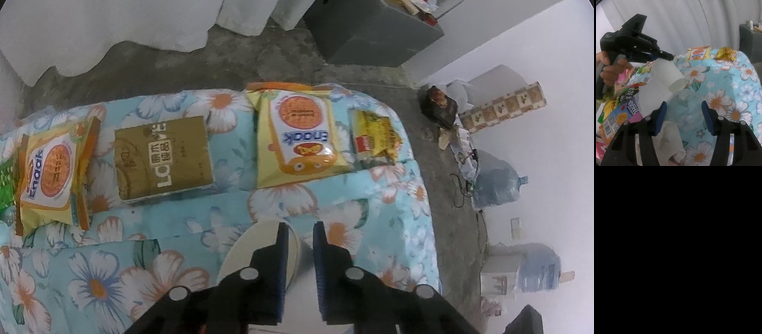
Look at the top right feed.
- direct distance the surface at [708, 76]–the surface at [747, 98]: 104 millimetres
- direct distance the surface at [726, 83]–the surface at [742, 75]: 49 millimetres
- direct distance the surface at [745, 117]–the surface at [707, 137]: 76 millimetres
